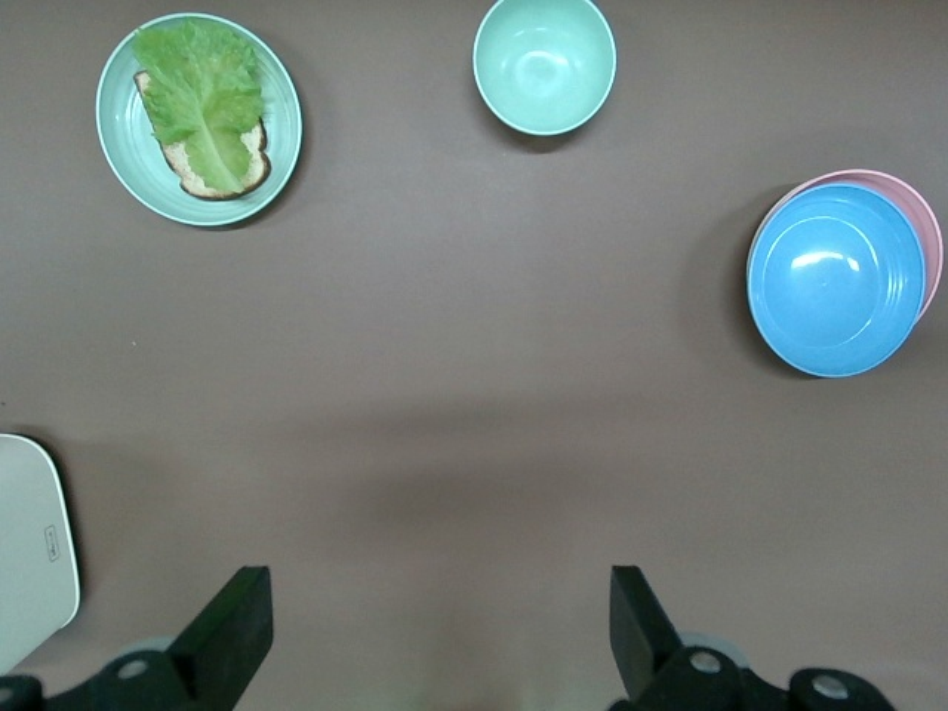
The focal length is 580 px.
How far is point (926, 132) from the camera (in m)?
0.601
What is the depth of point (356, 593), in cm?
66.7
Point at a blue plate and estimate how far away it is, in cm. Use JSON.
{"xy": [837, 262], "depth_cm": 61.1}
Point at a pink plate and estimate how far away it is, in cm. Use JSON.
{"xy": [907, 199], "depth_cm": 59.0}
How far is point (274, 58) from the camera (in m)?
0.556
